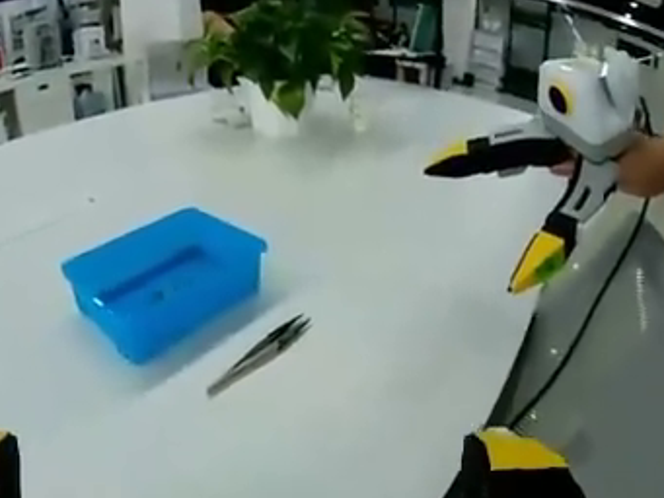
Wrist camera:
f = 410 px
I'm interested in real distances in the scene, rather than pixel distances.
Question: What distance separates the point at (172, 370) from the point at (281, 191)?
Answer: 37.6 centimeters

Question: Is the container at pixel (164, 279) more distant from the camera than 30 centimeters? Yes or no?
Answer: yes

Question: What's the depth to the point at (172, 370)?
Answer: 30.5 centimeters

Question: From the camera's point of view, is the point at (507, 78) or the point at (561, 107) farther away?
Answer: the point at (507, 78)

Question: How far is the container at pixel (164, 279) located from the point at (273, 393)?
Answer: 18.4 centimeters

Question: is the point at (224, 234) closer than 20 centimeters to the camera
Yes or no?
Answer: no

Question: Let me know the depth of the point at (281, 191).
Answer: 62.6 centimeters

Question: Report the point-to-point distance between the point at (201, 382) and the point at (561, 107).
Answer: 35.6 centimeters

